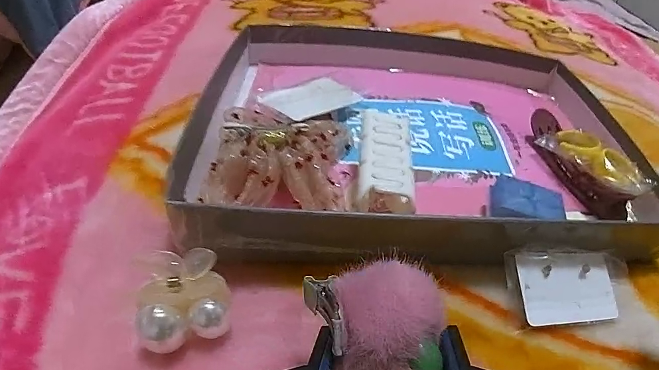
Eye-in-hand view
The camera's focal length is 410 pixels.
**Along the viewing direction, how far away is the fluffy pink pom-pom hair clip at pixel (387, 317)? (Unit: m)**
The fluffy pink pom-pom hair clip at pixel (387, 317) sits about 0.10 m away.

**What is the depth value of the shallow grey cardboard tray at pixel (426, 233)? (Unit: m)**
Roughly 0.18 m.

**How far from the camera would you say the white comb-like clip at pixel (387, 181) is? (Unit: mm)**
That's 185 mm.

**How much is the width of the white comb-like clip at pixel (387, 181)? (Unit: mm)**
It's about 26 mm across.

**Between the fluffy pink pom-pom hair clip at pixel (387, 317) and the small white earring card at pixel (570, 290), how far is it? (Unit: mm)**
Straight line: 139 mm.

